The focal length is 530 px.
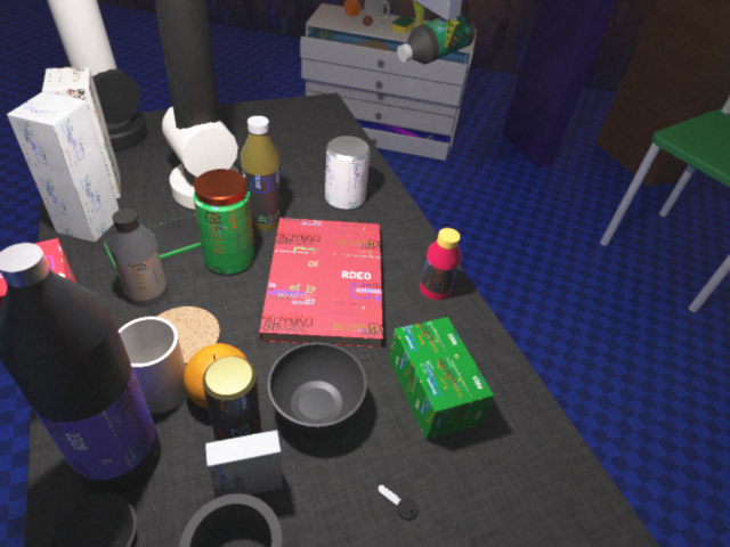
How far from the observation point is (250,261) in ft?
2.707

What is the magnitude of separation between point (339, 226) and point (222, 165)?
0.713ft

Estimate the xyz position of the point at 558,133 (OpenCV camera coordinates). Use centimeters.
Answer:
(81.8, -59.1, 225.9)

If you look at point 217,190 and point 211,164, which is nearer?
point 217,190

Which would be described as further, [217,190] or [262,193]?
[262,193]

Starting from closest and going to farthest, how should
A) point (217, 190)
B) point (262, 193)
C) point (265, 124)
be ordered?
1. point (217, 190)
2. point (265, 124)
3. point (262, 193)

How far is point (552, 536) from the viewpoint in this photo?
1.914 feet

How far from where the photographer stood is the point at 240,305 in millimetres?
777

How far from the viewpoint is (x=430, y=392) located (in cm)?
62.2

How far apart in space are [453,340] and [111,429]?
1.308 feet

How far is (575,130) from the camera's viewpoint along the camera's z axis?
264.3 cm

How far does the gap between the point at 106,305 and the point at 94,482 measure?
0.218 metres

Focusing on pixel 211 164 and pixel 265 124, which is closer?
pixel 265 124

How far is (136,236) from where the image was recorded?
2.259 feet

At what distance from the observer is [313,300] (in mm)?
770

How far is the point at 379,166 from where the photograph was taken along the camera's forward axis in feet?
3.492

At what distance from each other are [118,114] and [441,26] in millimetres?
624

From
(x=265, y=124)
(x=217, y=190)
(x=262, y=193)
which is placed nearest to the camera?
(x=217, y=190)

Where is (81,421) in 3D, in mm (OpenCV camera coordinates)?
(-248, 129, 468)

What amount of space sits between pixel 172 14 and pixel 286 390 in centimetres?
52.2

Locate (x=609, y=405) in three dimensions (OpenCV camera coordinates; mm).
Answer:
(693, 373, 1513)

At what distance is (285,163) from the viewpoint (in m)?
1.045

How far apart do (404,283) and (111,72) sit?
25.14 inches
